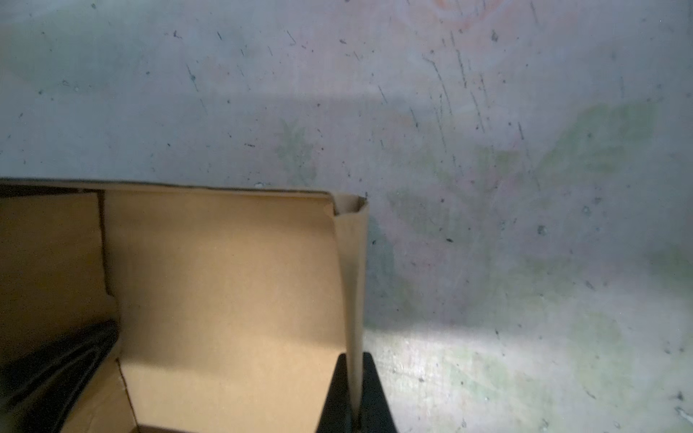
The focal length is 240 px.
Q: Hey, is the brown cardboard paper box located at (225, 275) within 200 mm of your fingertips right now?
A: Yes.
